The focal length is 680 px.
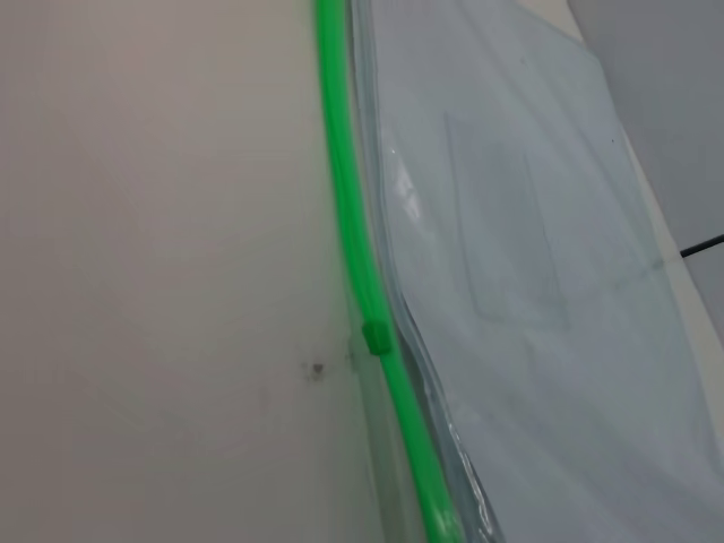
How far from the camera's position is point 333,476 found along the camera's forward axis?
20.8 cm

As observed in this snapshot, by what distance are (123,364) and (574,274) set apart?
0.737 feet

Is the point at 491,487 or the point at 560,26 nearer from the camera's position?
the point at 491,487

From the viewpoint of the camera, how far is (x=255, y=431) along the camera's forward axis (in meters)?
0.197

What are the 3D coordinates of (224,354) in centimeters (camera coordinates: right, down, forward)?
(-4.2, 2.4, 19.9)

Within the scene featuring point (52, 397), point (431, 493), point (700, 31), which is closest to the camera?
point (52, 397)

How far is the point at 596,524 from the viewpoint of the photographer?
0.903 feet

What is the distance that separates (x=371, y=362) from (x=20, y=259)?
0.112m

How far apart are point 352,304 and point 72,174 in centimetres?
9.7

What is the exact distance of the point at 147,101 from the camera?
21.4 centimetres

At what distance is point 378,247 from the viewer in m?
0.254

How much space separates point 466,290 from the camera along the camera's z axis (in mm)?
276

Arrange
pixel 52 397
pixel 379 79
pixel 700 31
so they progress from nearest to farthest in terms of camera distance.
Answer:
pixel 52 397, pixel 379 79, pixel 700 31

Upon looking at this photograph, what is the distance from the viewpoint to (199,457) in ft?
0.604

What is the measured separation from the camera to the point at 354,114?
272 mm

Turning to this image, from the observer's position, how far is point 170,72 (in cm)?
22.4

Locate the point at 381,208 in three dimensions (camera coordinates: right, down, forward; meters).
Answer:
(0.005, -0.025, 0.262)

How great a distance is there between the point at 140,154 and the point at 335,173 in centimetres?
7.3

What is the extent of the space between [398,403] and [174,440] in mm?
81

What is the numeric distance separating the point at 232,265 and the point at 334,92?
93 millimetres

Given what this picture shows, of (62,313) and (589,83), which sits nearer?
(62,313)

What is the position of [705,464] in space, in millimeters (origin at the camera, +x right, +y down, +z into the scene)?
(168, 96, 346)
